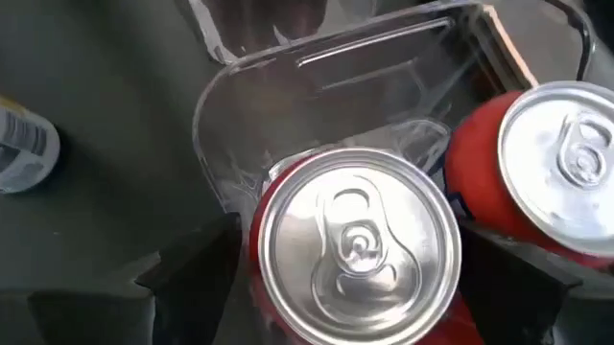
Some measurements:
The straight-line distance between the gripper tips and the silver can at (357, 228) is 3 centimeters.
